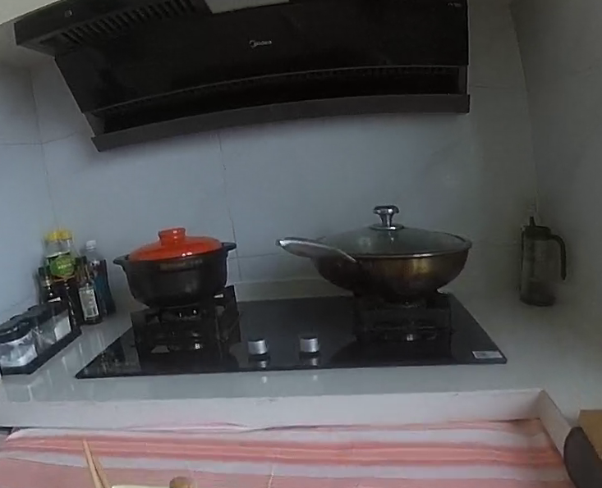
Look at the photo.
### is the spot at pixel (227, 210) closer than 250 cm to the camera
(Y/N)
Y

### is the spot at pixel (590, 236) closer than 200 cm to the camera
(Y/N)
Y

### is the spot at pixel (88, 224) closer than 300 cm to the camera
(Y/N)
Y

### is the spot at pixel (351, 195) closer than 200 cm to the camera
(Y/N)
Y

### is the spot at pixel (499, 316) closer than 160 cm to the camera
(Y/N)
Y

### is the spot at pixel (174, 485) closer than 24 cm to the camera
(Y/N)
Y

